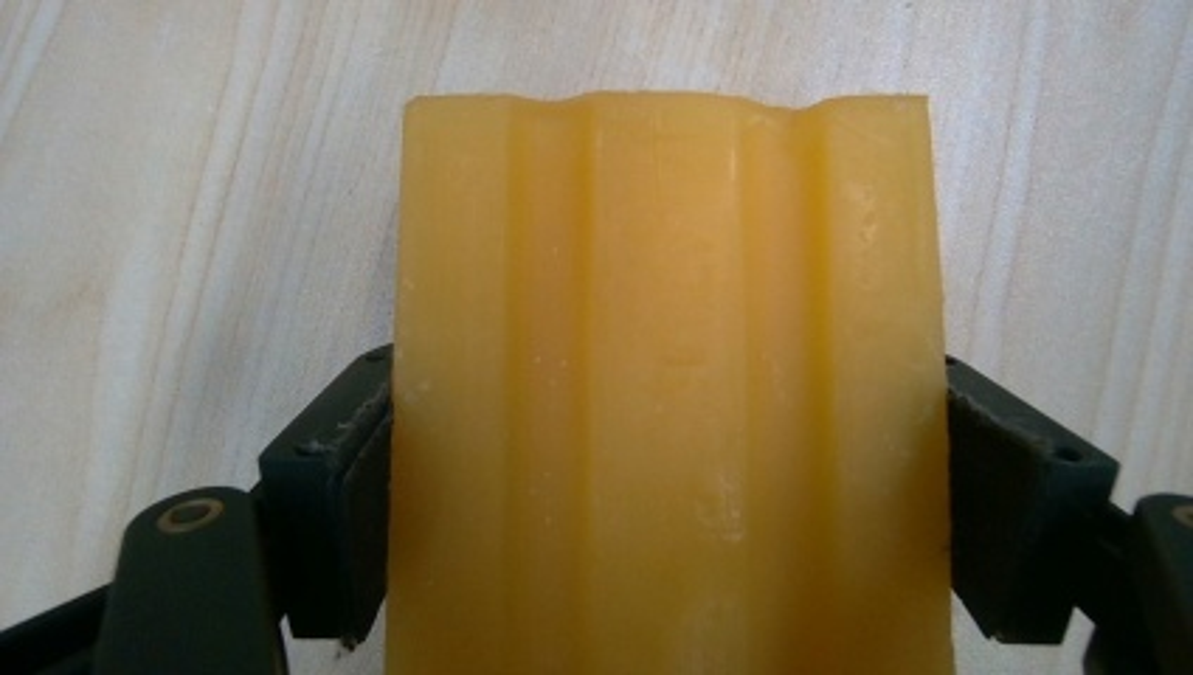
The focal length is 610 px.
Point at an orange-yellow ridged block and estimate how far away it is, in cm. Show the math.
Location: (673, 454)
Opposite edges: (395, 383), (943, 383)
Size in pixels = 943 - 395 = 548 px
Real size ~ 6.6 cm
Distance = focal length * real size / size in pixels = 610 * 6.6 / 548 = 7.3 cm
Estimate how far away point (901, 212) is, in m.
0.073
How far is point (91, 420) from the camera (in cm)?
11.0
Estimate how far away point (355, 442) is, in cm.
6.9
